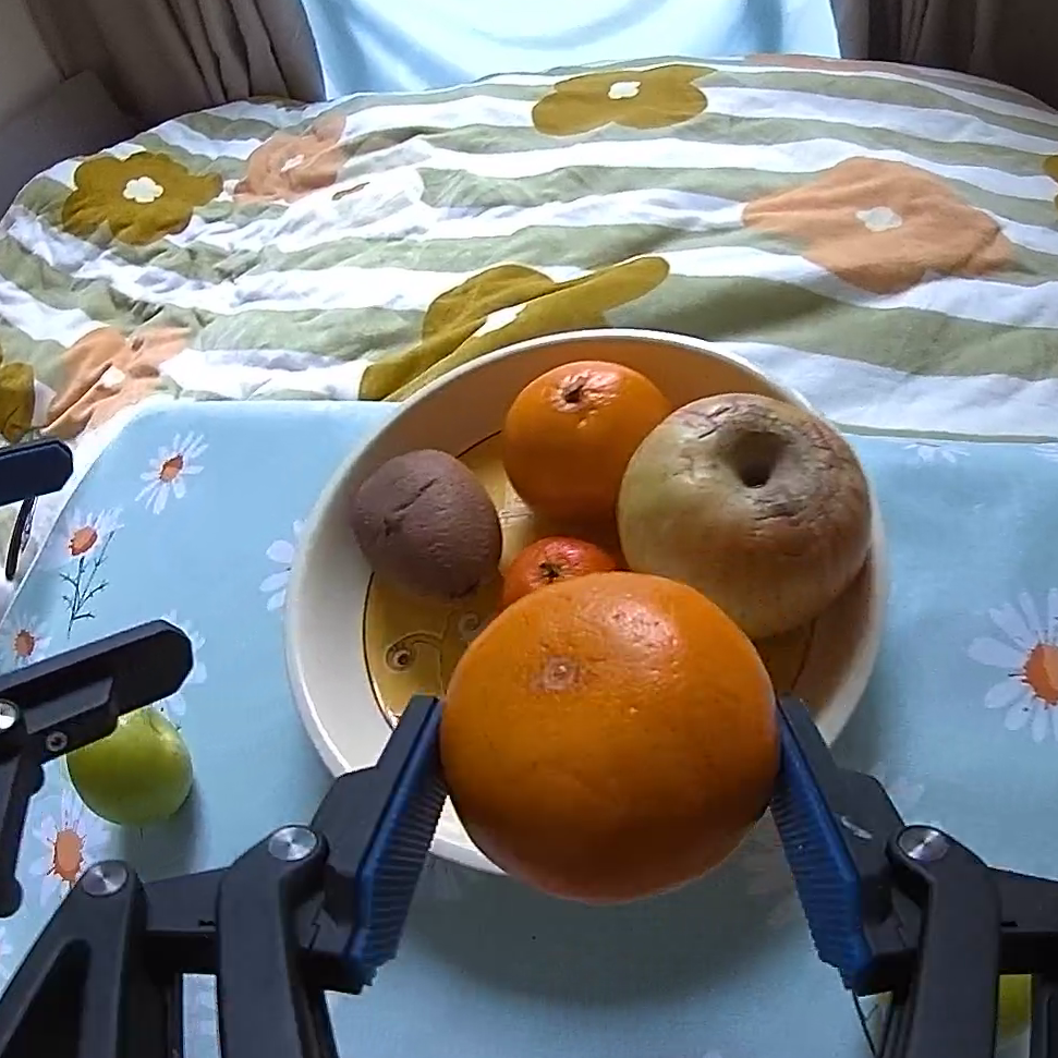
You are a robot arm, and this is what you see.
(1) If the orange @ (608, 717) and the small green fruit @ (130, 777) are sorted by x with reverse=False, which ends up last, the orange @ (608, 717) or the small green fruit @ (130, 777)?
Solution: The orange
(2) In a copy of this image mirrored top-to-bottom, is the orange @ (608, 717) to the left or right of the small green fruit @ (130, 777)?
Solution: Right
(3) Suppose a toy car drives from the bowl @ (366, 644) straight to the photo's left side. Does it have to cross the middle of the photo?
Solution: No
